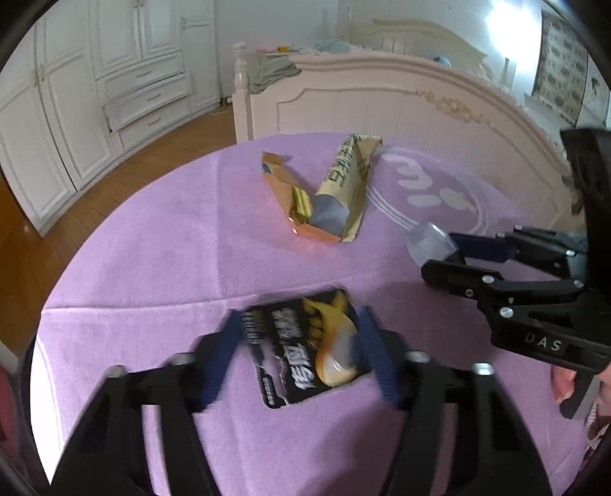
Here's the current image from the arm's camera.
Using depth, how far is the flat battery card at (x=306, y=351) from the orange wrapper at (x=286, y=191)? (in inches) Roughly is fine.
Roughly 5 in.

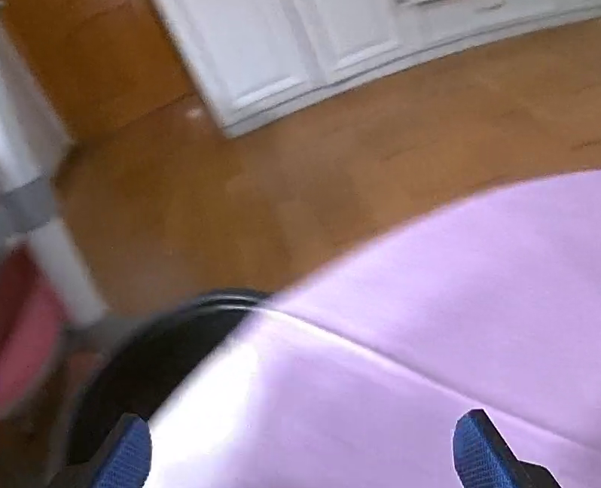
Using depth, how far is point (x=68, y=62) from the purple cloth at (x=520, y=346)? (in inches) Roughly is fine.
Roughly 123 in.

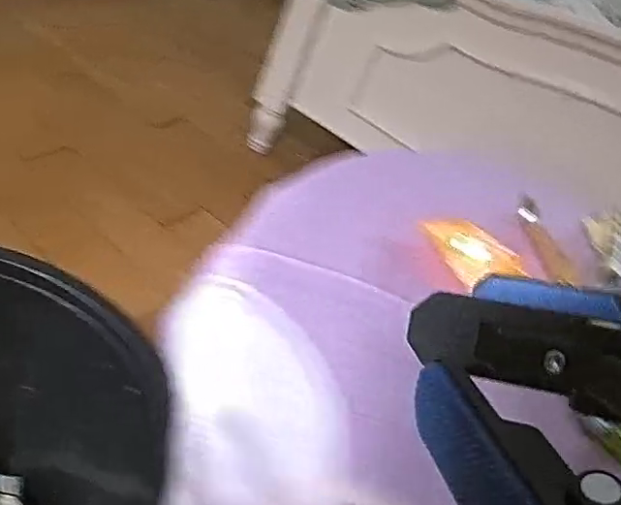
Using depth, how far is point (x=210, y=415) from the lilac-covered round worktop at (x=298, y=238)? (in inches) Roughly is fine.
Roughly 5 in.

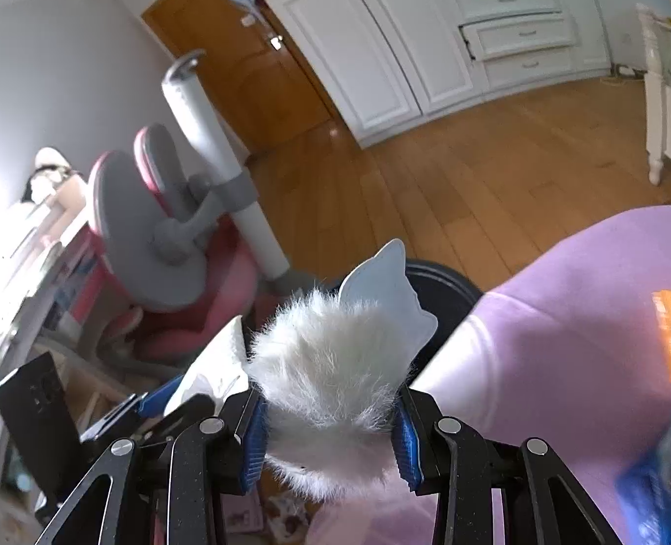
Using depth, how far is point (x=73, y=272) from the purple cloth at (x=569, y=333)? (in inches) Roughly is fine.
Roughly 29 in.

